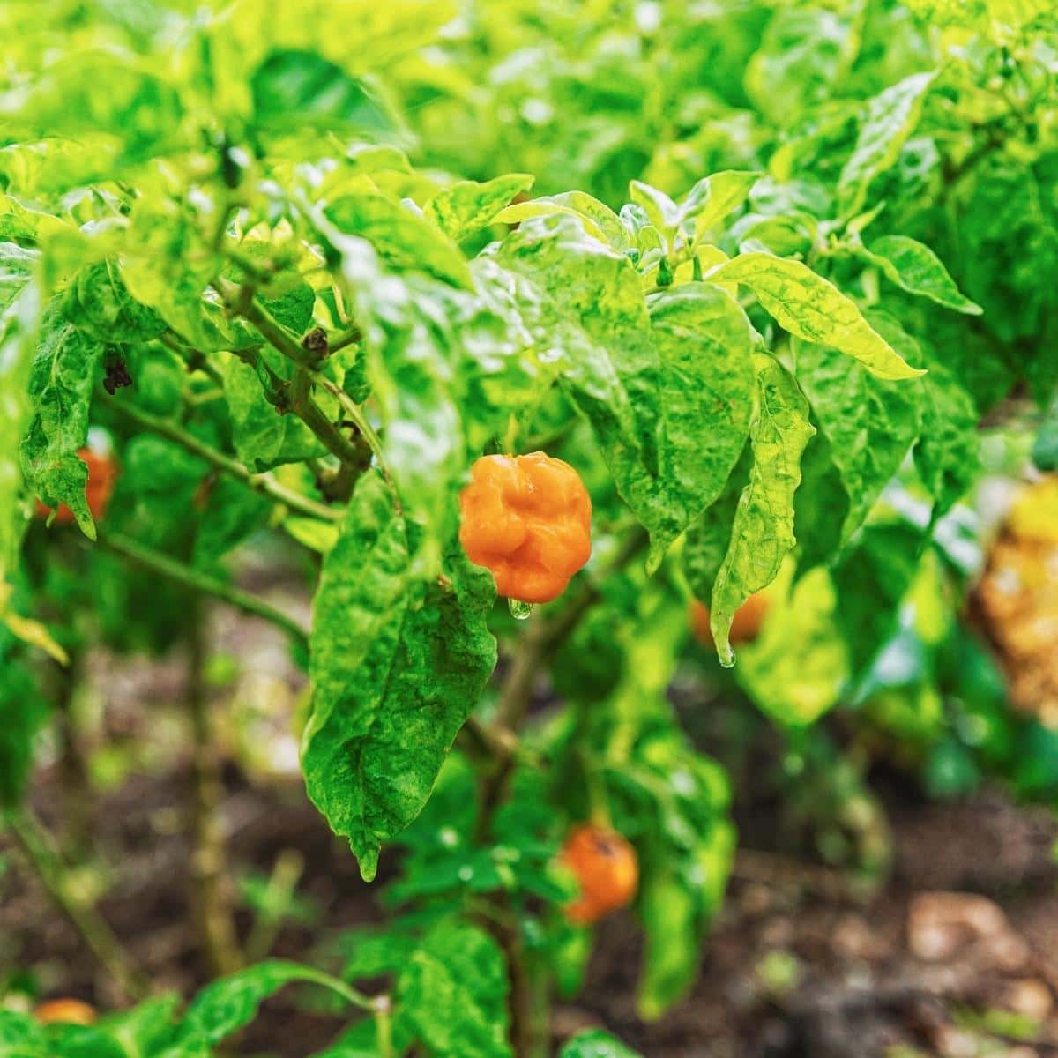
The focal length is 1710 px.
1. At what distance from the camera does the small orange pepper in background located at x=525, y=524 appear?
491mm
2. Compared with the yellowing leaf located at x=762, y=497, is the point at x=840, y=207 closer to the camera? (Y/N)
N
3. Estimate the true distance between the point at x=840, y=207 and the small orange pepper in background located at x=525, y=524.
162mm
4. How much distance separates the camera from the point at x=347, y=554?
425mm
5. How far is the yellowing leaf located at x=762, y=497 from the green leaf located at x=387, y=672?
114mm
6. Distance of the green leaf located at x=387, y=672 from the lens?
440mm
